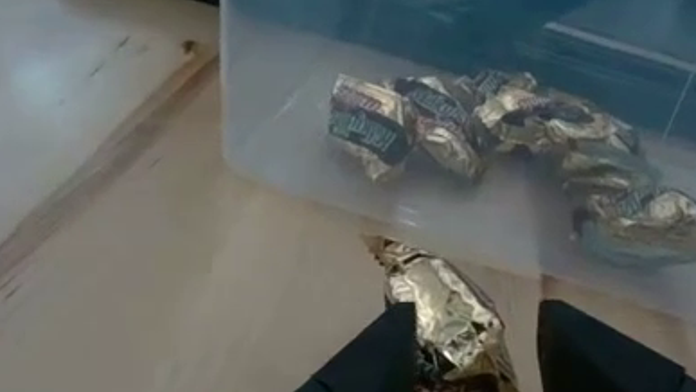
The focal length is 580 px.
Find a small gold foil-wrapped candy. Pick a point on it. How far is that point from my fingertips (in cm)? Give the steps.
Where the fingertips would meet: at (471, 329), depth ≈ 11.0 cm
Small gold foil-wrapped candy: at (371, 126), depth ≈ 19.2 cm
Forward = object depth − fingertip depth = 19.2 − 11.0 = 8.2 cm
Right of the fingertips ≈ -2.5 cm
Down from the fingertips ≈ -5.2 cm
Straight-line distance = √(forward² + right² + down²) = √(8.2² + (-2.5)² + (-5.2)²) = 10.0 cm
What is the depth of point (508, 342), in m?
0.155
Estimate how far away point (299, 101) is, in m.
0.234
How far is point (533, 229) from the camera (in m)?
0.204
